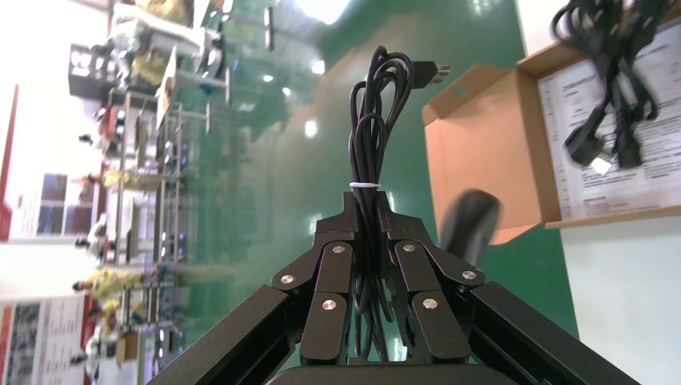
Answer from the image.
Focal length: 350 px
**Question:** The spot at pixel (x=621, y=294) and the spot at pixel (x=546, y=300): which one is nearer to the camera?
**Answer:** The spot at pixel (x=621, y=294)

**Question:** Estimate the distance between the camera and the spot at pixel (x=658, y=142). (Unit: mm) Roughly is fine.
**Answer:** 394mm

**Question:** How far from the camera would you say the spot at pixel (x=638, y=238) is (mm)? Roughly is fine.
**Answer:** 407mm

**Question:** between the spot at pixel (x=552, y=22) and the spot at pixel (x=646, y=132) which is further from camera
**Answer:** The spot at pixel (x=552, y=22)

